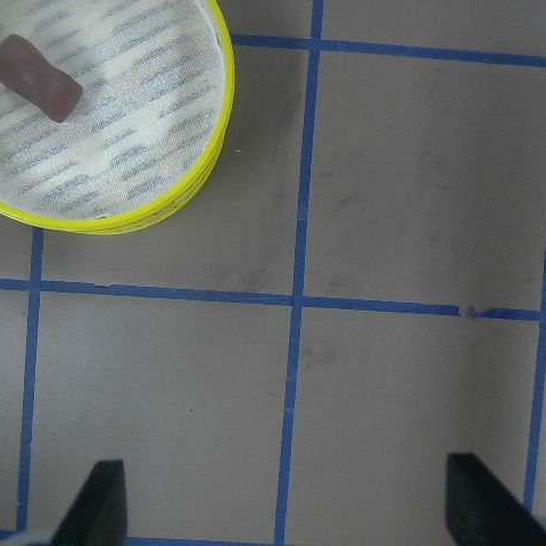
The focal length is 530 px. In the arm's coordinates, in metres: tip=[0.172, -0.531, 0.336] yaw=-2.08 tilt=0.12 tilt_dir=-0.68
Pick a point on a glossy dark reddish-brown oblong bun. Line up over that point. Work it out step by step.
Glossy dark reddish-brown oblong bun: pixel (18, 65)
Spot straight below the gripper: (250, 342)
Offset right in the image: about -0.161 m
Offset up in the image: about 0.209 m
Image right, in the arm's axes = (cos(yaw), sin(yaw)) = (cos(-2.08), sin(-2.08)) = (-0.487, -0.873)
Image up, in the arm's axes = (-sin(yaw), cos(yaw)) = (0.873, -0.487)
Move = offset right * image right + offset up * image up = -0.161 * (-0.487, -0.873) + 0.209 * (0.873, -0.487) = (0.261, 0.039) m
New position = tip + move = (0.172, -0.531) + (0.261, 0.039) = (0.433, -0.492) m
Distance to move = sqrt(0.261^2 + 0.039^2) = 0.264 m
Lined up before the move (within 0.02 m)? 0.264 >= 0.02, so no
